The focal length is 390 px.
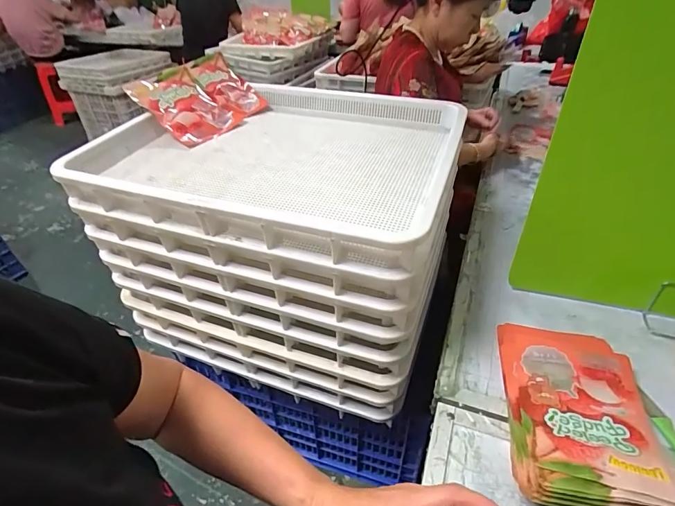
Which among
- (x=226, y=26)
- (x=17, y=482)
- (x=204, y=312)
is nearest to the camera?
(x=17, y=482)

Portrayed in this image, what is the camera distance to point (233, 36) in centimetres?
220.5

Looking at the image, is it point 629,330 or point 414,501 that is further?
point 629,330

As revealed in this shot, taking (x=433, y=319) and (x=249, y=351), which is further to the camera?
(x=433, y=319)

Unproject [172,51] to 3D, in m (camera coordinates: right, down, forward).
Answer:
(-1.040, -1.266, 2.429)

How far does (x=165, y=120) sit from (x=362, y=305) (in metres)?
0.574

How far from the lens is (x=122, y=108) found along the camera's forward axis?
2.452 metres

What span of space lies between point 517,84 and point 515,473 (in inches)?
67.36

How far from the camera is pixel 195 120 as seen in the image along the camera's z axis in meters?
0.790

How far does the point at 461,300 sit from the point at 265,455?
473 mm

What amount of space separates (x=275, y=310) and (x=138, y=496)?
1.281 ft

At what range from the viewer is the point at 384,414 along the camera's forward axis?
73.3cm

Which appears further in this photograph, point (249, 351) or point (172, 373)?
point (249, 351)

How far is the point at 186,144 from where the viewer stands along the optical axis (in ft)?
2.520

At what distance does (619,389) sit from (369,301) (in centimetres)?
36.9

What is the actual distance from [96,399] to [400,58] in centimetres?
87.2

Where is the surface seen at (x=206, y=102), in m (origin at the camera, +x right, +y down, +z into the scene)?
(-0.278, -0.321, 0.823)

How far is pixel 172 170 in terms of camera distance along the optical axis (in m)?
0.715

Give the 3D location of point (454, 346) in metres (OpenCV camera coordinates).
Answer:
(0.198, 0.158, 0.650)

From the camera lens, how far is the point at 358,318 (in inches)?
23.79

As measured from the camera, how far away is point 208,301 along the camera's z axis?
2.370 ft

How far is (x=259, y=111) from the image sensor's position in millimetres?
903

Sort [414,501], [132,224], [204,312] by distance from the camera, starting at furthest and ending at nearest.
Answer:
[204,312], [132,224], [414,501]
